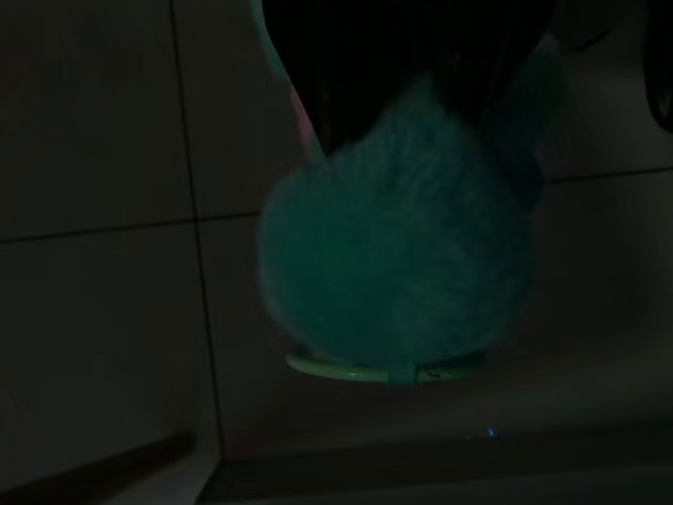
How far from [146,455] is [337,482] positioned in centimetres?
19.6

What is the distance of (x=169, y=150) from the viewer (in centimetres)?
65.8

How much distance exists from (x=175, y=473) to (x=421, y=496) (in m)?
0.29

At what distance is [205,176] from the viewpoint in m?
0.66

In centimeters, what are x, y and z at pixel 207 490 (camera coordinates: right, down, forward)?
(-13.7, 25.2, 64.5)

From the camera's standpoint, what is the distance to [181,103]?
651 mm

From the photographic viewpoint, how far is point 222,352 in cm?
68.1

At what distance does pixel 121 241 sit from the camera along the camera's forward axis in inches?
26.56

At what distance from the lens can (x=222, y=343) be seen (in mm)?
680

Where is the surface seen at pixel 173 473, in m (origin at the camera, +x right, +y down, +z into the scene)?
(-0.184, 0.251, 0.691)

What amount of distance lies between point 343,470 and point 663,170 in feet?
1.54

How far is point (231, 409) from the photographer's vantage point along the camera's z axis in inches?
26.98

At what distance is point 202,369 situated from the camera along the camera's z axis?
0.68m

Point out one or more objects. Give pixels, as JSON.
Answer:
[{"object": "pale green ring", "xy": [363, 374]}, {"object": "fluffy teal ball keychain", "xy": [393, 254]}]

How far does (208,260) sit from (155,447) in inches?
8.02
